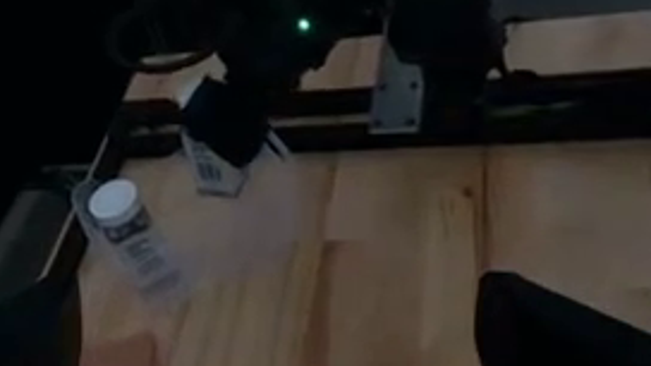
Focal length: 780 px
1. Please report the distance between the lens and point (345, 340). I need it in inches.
Somewhere near 25.5 in.
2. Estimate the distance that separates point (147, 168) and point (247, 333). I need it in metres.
Just about 0.260 m.
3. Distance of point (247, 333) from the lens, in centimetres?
66.9 cm.
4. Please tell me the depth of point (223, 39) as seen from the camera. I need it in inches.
The camera is 20.0 in from point (223, 39).
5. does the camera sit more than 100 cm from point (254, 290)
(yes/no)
No
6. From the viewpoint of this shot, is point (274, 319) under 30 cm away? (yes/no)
No
